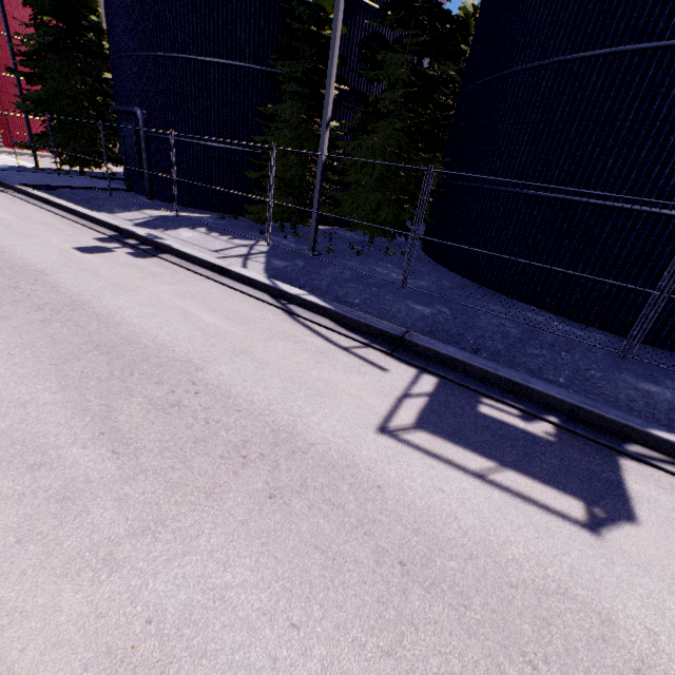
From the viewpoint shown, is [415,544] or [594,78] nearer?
[415,544]

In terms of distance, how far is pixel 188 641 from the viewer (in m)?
2.18

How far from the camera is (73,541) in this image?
2611mm

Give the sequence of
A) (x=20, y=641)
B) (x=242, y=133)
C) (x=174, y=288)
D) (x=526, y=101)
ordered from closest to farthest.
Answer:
(x=20, y=641) → (x=174, y=288) → (x=526, y=101) → (x=242, y=133)

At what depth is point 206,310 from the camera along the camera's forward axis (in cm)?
670

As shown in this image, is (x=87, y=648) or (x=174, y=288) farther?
(x=174, y=288)

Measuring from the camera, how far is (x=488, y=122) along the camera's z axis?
426 inches

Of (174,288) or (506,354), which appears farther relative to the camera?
(174,288)

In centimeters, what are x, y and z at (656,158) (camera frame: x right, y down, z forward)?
(706, -396, 747)

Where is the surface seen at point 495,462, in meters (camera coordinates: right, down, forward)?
(1.90, 1.50, 4.06)

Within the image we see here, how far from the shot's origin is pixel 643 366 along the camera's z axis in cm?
710

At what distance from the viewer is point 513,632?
2496mm

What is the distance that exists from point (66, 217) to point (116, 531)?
13.0 meters

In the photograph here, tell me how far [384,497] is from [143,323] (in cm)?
493

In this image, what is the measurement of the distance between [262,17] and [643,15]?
12.8m

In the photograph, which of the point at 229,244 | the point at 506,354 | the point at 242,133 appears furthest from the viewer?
the point at 242,133

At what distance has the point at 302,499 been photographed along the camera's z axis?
323 centimetres

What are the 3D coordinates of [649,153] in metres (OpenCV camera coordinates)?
(6.95, -4.11, 7.53)

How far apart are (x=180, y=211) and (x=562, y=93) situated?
580 inches

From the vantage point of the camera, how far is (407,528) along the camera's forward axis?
3.12 meters

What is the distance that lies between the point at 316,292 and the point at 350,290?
90cm

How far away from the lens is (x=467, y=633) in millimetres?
2449

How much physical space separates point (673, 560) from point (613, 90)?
9.62 m
